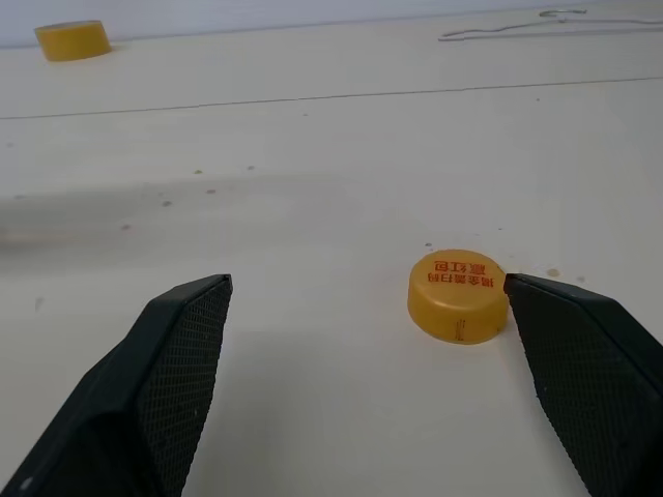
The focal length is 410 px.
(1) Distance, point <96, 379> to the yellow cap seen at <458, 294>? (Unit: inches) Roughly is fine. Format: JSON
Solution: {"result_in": 4}
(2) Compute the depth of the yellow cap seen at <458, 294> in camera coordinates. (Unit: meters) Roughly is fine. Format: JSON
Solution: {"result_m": 0.12}
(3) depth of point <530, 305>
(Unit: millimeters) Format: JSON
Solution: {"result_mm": 91}
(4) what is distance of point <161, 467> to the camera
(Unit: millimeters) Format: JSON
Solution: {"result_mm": 63}
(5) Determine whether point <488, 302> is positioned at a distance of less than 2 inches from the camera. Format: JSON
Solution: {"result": false}
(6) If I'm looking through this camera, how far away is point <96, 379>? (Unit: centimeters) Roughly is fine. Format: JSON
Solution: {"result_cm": 6}
